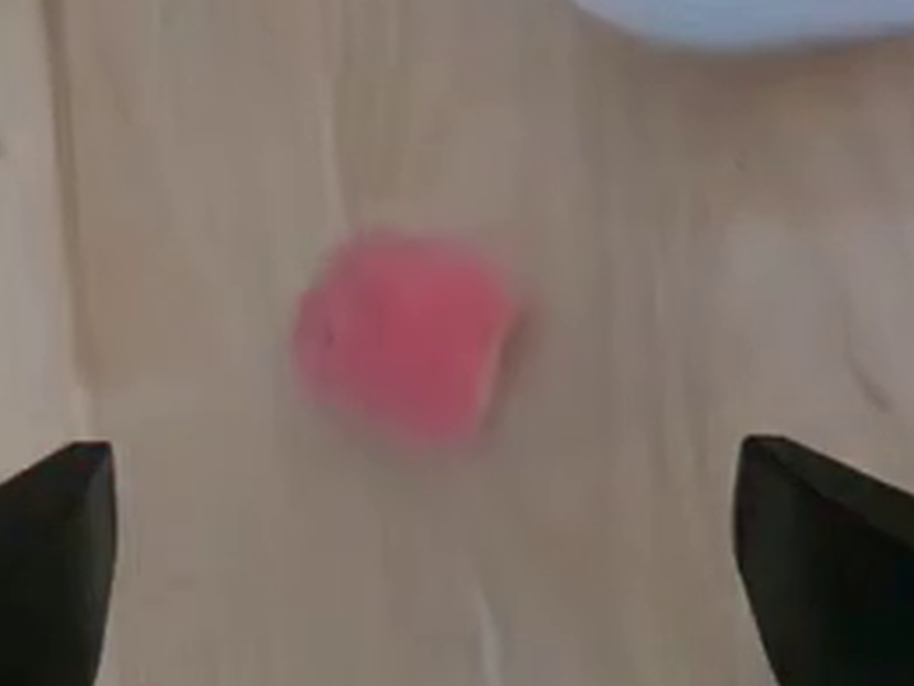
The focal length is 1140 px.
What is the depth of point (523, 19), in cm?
17.2
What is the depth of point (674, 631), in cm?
15.6
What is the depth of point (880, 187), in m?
0.154
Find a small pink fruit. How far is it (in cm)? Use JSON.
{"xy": [400, 334], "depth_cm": 14.9}
